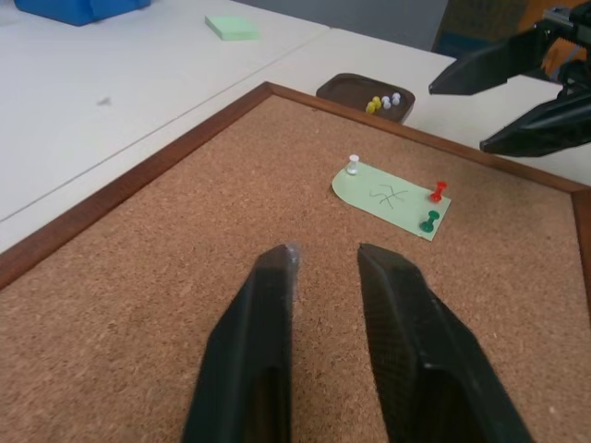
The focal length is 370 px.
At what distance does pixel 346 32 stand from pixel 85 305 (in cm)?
54.3

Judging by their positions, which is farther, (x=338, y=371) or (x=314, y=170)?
(x=314, y=170)

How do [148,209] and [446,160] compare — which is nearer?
[148,209]

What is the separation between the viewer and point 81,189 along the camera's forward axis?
23.6 centimetres

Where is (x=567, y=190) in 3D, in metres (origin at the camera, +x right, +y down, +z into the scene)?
(0.207, -0.025, 0.272)

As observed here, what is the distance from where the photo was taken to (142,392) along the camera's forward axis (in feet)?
0.452

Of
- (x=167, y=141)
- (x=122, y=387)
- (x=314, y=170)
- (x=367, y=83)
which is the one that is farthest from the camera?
(x=367, y=83)

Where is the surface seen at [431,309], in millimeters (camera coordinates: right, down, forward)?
(26, 17, 70)

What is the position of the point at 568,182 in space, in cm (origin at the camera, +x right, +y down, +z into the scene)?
(21.1, -3.2, 27.7)

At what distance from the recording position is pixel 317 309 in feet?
0.568

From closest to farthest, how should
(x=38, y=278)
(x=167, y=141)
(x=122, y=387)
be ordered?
(x=122, y=387), (x=38, y=278), (x=167, y=141)

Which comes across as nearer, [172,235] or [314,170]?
[172,235]

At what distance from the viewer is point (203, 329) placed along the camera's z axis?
159 mm

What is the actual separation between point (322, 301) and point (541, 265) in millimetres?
137

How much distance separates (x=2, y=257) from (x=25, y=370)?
0.065 meters

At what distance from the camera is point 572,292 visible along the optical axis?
0.199m

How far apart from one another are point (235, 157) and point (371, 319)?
7.66 inches

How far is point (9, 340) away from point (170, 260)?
0.235 feet

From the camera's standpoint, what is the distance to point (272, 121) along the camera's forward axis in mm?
301

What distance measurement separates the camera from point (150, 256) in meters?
0.186

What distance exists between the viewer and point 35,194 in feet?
0.749

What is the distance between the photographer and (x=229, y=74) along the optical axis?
0.392 meters

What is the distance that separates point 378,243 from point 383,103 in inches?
7.65
